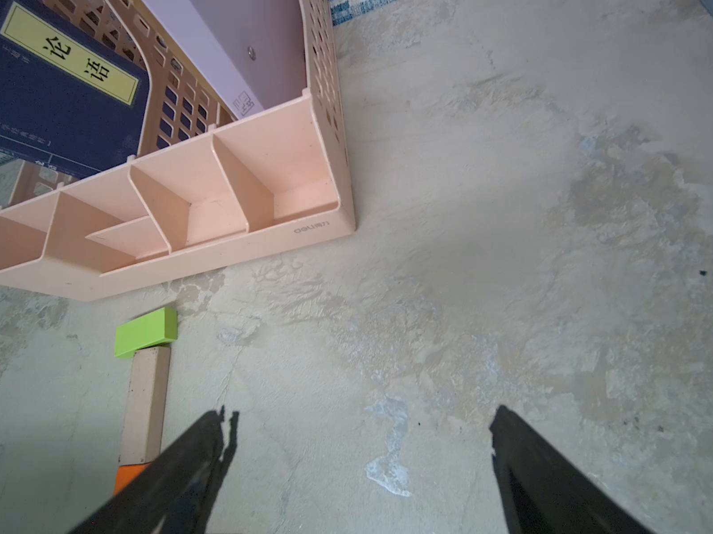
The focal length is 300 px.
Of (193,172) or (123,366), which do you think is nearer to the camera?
(193,172)

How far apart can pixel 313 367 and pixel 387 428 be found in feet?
0.238

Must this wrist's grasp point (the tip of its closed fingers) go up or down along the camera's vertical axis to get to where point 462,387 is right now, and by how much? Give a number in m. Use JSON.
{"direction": "down", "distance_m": 0.030}

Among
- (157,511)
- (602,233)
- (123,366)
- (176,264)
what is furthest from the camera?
(123,366)

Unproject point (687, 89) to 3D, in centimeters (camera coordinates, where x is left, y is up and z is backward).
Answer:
(-25.9, 12.9, -23.2)

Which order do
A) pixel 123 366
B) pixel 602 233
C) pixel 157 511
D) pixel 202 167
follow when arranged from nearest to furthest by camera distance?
pixel 157 511, pixel 602 233, pixel 202 167, pixel 123 366

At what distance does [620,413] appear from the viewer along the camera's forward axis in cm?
18.5

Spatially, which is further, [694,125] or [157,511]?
[694,125]

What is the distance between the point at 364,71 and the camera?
0.337 metres

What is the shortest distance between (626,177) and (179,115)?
40.8 centimetres

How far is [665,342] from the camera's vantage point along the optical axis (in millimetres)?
189

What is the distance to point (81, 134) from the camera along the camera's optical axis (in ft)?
0.928

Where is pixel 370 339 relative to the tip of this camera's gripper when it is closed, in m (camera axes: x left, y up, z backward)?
(-0.010, -0.005, -0.148)

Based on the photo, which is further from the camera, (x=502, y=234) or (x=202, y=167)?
(x=202, y=167)

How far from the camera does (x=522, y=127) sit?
0.262m

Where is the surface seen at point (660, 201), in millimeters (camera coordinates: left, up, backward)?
(-219, 44, -214)

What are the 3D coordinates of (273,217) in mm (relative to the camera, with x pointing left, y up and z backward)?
(82, 46, -297)

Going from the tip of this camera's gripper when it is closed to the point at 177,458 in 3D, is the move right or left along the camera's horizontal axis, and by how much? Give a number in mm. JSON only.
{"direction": "left", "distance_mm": 45}

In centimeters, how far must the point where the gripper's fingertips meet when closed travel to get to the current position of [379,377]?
14.1

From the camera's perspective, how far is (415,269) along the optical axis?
250 mm

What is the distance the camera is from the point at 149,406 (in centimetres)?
26.6

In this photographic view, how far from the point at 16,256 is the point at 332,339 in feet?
1.053

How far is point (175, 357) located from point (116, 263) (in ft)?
0.357

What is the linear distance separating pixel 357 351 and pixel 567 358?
14.8 centimetres

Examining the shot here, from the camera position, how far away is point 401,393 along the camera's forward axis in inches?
8.83

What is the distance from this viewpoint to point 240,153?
250 millimetres

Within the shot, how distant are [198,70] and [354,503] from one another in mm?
294
